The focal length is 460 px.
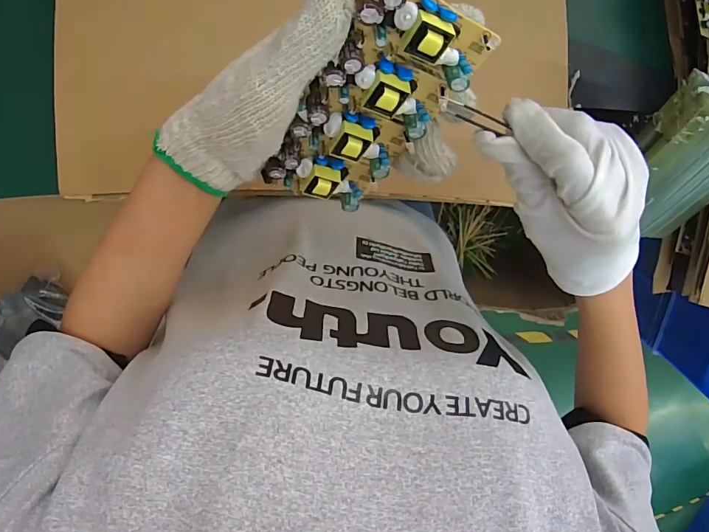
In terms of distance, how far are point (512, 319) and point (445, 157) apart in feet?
2.46

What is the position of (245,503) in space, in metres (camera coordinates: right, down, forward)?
(-0.038, 0.090, 0.152)

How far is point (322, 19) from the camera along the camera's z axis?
0.15 m

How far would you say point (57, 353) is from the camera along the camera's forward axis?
0.23m

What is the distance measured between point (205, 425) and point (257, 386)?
2.9 centimetres

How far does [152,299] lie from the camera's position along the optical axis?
0.27 meters

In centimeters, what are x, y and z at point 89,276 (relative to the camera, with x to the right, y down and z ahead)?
(-16.6, 0.6, 25.3)

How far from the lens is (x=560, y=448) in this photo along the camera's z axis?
205mm

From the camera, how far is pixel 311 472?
172 millimetres

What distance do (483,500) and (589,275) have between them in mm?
132

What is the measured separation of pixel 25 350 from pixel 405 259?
0.27 meters

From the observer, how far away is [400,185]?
432 millimetres

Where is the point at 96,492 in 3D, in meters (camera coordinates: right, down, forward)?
(-0.096, 0.089, 0.139)

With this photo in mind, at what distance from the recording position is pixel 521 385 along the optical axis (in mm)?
223

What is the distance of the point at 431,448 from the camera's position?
0.633ft

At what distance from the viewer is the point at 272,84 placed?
0.17 m
